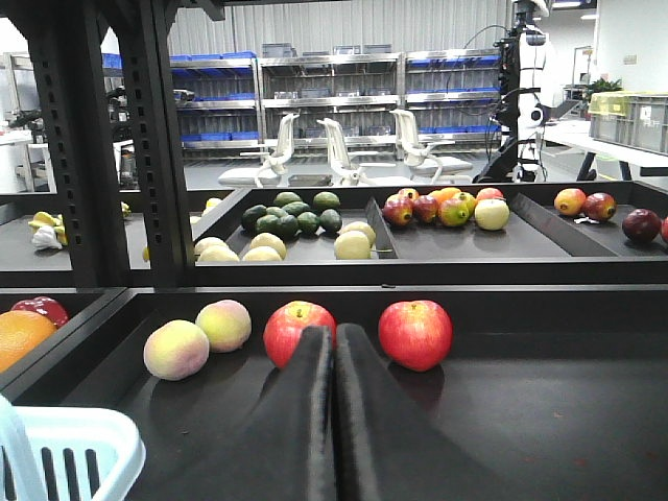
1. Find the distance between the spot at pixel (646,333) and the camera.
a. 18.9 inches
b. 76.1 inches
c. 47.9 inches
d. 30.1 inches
d
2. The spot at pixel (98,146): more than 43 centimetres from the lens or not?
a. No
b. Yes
b
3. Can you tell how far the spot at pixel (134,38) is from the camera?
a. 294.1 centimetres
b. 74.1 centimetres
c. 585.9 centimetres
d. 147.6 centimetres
b
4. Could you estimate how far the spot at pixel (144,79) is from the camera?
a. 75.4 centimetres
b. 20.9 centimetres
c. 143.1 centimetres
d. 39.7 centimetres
a
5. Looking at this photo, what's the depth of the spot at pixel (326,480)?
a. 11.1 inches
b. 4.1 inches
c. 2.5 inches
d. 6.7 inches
a
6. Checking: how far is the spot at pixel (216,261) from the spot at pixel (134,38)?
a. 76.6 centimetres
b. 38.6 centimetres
b
